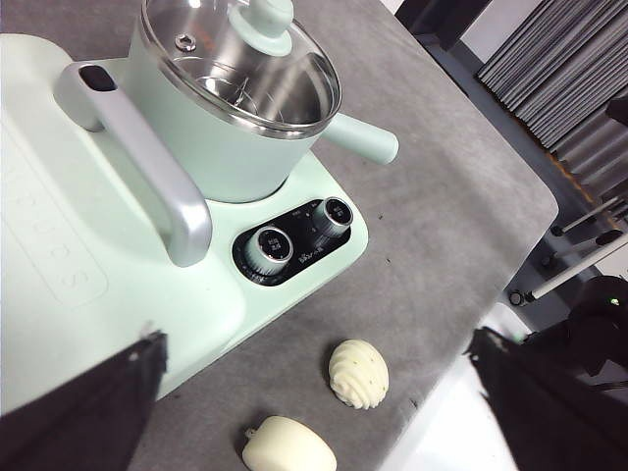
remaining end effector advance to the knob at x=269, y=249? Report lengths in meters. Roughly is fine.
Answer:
0.20 metres
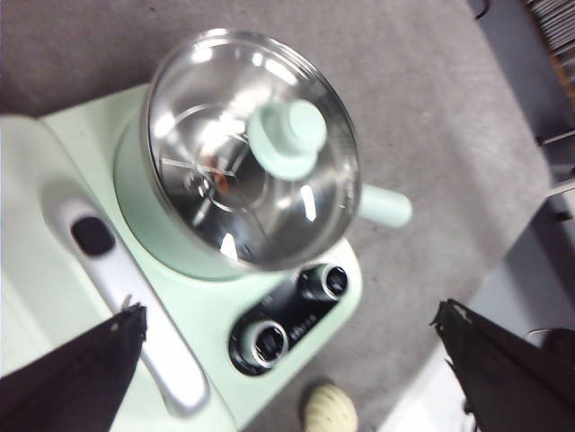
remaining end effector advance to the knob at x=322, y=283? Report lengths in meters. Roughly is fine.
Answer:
0.21 metres
